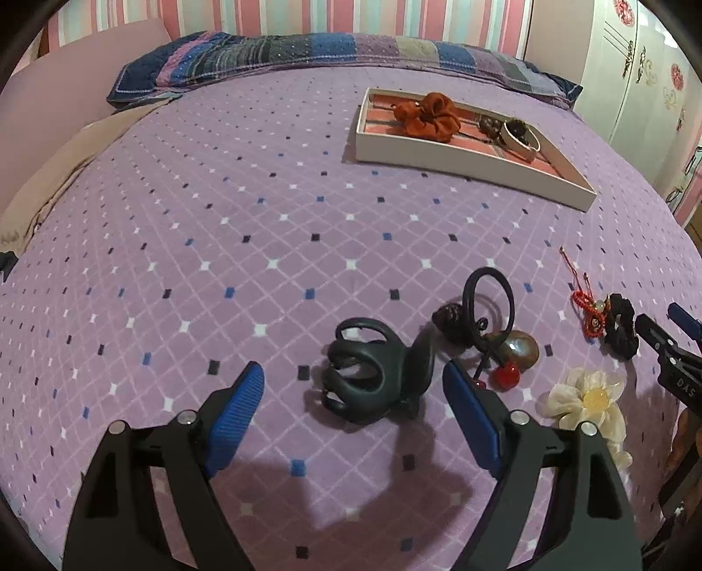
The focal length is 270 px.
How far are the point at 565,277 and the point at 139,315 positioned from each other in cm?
34.4

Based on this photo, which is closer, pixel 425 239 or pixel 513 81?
pixel 425 239

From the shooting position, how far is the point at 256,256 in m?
0.186

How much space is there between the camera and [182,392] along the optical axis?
12.5cm

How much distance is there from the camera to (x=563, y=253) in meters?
0.200

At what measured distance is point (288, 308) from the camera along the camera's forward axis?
0.161 meters

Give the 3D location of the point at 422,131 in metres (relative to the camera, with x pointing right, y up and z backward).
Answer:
(0.093, 0.206, -0.306)

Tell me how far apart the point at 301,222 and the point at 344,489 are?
7.33 inches

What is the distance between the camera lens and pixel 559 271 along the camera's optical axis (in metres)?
0.187

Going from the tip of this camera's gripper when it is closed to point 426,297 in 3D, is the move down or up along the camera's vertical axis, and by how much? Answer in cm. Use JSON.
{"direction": "up", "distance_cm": 2.9}

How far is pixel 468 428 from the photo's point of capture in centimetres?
8.2

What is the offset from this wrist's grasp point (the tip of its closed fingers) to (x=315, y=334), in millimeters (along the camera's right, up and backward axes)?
(-21, 9, -22)

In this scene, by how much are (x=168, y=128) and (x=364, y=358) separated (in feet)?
2.070

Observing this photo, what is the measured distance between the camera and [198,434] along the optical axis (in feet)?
0.209

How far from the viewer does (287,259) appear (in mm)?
185

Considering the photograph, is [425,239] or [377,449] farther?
[425,239]

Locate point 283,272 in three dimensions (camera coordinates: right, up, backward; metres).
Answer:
(-0.046, 0.010, -0.178)

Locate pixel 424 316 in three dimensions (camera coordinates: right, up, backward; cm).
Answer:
(4.5, -1.8, -16.3)

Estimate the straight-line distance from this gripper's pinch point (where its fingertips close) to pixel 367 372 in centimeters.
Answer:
1.5

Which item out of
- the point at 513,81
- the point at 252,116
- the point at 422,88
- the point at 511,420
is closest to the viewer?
the point at 511,420

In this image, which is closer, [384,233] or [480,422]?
[480,422]

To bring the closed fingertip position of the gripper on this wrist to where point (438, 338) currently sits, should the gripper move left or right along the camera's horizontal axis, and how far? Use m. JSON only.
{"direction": "right", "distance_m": 0.052}

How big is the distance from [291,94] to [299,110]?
0.495 feet

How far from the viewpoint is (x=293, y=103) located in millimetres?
426

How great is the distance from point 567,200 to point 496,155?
123mm

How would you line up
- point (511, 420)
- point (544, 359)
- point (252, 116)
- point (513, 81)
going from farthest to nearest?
point (513, 81) > point (252, 116) > point (544, 359) > point (511, 420)

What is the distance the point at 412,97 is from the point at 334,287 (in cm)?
41.9
